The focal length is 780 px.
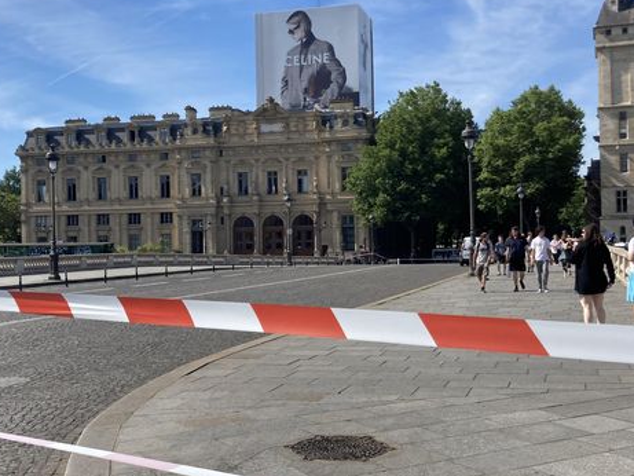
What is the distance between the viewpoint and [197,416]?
6827 mm

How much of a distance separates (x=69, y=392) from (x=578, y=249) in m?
7.45

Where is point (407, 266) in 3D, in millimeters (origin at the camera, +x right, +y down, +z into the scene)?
(6286, 1953, 54222)

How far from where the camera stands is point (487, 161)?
2920 inches

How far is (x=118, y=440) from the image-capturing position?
19.8 feet

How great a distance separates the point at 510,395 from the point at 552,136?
68.4 metres

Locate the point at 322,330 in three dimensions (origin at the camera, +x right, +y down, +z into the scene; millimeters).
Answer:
(42, 715, 6022)

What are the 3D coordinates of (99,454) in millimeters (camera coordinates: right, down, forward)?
(-1574, 1569, 5642)

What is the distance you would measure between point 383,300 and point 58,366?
10365mm

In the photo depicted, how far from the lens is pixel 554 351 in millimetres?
5087

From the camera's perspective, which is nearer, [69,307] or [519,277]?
[69,307]

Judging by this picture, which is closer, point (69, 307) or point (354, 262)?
point (69, 307)

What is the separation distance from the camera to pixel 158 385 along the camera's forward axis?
8.32m

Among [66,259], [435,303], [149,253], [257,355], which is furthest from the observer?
[149,253]

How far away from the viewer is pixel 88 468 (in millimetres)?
5291

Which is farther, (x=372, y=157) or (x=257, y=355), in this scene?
(x=372, y=157)

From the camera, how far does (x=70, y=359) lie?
418 inches

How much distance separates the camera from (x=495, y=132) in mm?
75166

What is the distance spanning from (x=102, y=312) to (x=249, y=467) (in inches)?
120

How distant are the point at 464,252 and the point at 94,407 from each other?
3858 cm

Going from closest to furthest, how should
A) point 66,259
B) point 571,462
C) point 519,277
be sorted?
1. point 571,462
2. point 519,277
3. point 66,259

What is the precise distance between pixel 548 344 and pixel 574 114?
3062 inches

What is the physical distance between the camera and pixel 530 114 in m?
74.8
